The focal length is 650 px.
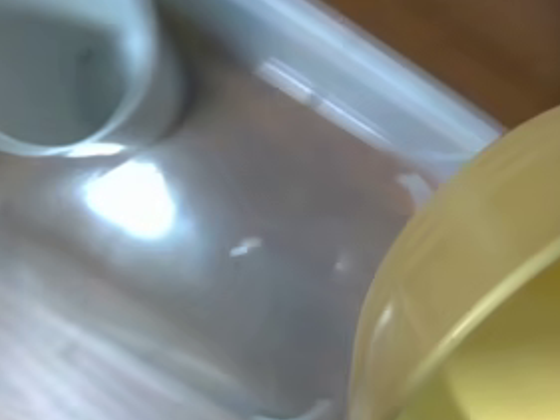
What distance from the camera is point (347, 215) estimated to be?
1.047 ft

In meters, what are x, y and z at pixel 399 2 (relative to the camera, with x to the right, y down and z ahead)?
(0.059, -0.100, 0.316)

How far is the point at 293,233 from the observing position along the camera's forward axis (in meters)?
0.321

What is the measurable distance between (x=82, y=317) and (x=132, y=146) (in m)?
0.089

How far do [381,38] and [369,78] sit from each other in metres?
0.020

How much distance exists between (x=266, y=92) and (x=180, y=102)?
1.62 inches

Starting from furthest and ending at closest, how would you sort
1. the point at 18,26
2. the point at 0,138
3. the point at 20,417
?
the point at 20,417
the point at 18,26
the point at 0,138

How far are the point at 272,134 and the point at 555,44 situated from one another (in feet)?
0.478

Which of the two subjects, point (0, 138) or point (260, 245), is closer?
point (0, 138)

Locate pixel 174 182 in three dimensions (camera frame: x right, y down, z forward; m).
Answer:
(-0.051, -0.013, 0.324)

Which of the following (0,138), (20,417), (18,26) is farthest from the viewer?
(20,417)

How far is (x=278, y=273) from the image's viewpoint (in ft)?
1.055

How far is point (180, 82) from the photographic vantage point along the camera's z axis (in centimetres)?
32.1

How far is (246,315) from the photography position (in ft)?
1.060

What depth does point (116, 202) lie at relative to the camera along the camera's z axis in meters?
0.326

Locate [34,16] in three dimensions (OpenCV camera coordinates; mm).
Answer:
(-101, -80, 284)

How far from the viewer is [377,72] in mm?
317

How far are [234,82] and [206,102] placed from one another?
0.017 m

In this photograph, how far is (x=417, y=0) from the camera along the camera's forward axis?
1.037 feet

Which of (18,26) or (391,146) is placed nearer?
(18,26)

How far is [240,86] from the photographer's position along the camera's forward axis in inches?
12.64

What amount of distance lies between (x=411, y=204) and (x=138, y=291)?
0.466 ft
